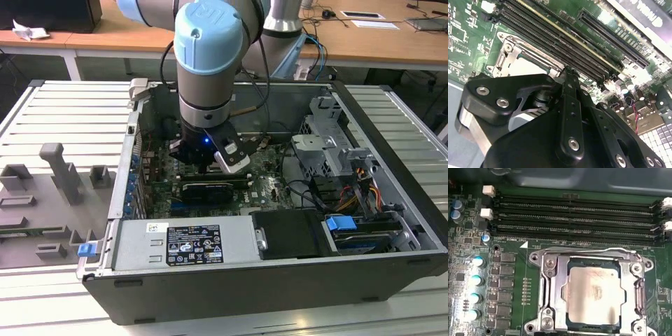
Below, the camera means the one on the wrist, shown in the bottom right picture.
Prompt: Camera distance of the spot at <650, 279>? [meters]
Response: approximately 0.200 meters

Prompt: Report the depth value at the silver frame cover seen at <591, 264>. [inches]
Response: approximately 7.6 inches

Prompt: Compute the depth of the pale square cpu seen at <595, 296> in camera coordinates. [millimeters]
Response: approximately 183 millimeters

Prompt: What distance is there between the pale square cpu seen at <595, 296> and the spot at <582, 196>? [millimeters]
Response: approximately 87 millimeters

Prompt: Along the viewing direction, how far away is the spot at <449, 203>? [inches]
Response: approximately 7.5 inches

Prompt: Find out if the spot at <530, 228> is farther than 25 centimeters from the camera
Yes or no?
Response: no

